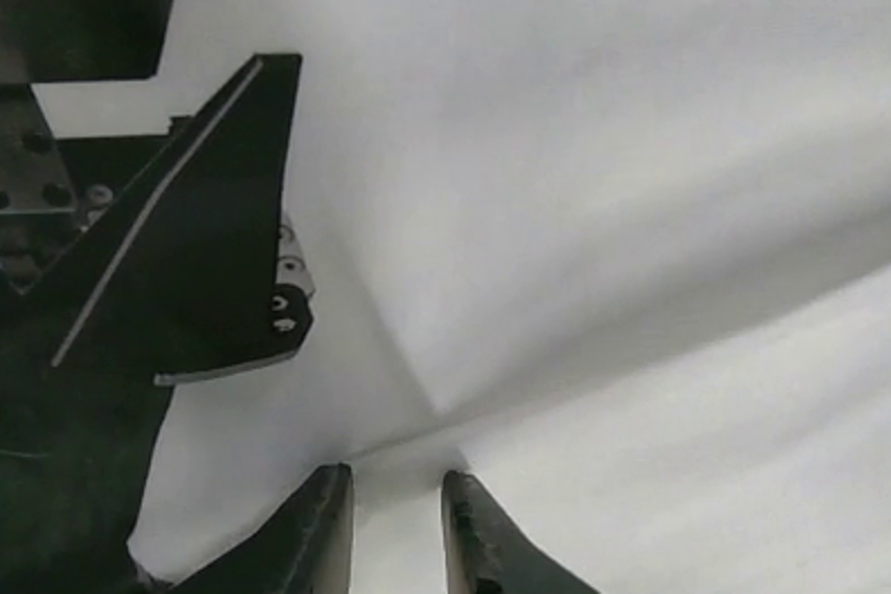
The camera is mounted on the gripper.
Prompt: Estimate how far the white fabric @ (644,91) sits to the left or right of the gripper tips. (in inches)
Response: 1.5 to the right

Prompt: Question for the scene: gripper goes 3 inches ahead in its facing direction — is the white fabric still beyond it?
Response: No

